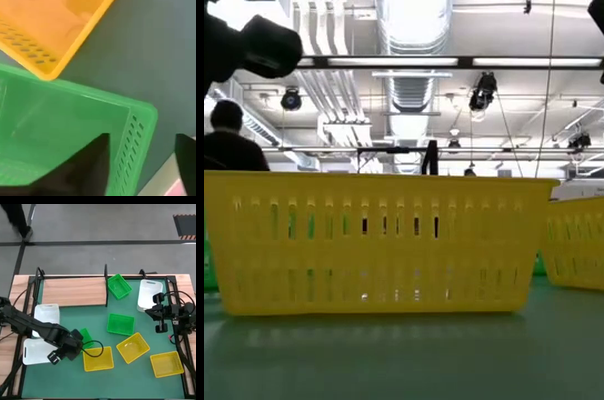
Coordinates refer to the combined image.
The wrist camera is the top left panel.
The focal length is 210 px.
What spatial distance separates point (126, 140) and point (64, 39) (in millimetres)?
116

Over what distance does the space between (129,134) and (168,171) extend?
0.057 m

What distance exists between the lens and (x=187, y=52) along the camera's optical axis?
0.205 meters

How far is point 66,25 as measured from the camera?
0.210 metres

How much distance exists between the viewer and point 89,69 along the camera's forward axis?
0.216m

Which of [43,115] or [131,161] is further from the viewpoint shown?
[43,115]

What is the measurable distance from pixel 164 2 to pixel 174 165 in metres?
0.162

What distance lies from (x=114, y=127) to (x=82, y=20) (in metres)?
0.111

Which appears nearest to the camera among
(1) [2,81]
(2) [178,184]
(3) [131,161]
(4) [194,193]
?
(4) [194,193]

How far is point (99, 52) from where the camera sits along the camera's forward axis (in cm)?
21.3

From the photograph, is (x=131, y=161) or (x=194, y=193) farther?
(x=131, y=161)

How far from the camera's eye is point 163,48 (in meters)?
0.207

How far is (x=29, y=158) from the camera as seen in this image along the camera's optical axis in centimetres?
23.4

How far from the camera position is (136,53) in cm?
21.0

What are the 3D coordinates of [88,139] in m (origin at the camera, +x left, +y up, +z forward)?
(0.009, -0.044, 0.226)

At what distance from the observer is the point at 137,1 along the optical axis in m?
0.204

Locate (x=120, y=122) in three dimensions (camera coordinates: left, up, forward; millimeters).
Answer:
(-24, -26, 220)
